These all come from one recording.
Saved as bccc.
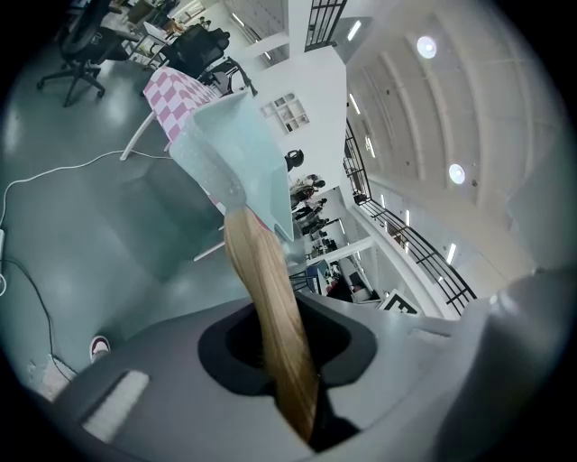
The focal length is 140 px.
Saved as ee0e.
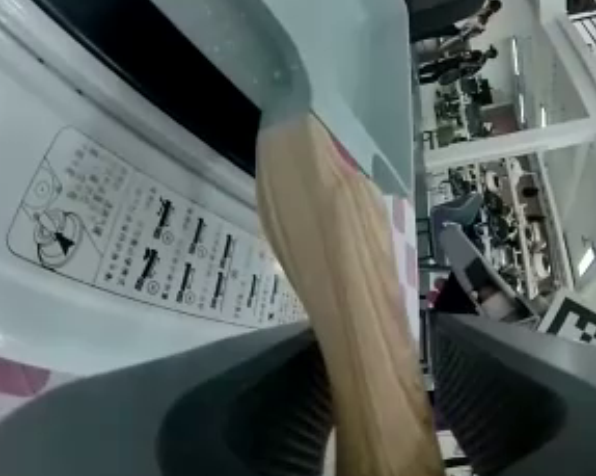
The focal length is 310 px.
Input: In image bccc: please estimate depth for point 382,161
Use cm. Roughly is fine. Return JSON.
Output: {"result_cm": 673}
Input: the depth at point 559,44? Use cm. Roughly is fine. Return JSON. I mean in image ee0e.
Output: {"result_cm": 310}
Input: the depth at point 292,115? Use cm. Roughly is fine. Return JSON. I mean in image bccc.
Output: {"result_cm": 302}
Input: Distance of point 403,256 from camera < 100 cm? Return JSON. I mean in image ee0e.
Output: {"result": true}
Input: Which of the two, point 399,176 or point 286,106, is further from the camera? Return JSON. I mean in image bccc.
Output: {"result": "point 399,176"}
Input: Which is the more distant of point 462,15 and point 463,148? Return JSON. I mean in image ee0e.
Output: {"result": "point 463,148"}
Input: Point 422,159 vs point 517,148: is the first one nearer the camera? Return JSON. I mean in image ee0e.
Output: {"result": false}
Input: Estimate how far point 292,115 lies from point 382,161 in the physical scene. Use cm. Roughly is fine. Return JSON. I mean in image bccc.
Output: {"result_cm": 691}
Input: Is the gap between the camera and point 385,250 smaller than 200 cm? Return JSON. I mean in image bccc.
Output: {"result": false}
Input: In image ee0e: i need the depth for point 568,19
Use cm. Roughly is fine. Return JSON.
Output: {"result_cm": 300}
